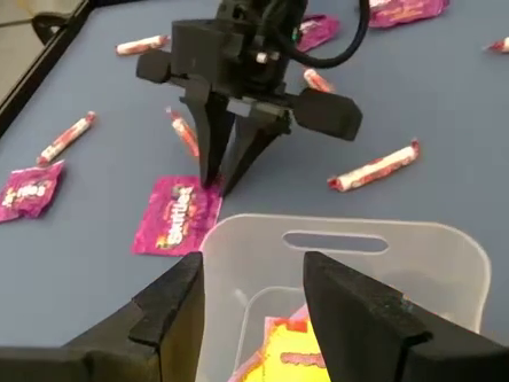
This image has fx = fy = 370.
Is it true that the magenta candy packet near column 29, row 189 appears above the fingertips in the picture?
yes
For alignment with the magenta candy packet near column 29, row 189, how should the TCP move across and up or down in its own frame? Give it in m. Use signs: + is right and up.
(-0.216, -0.060)
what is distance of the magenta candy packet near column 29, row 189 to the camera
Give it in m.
0.398
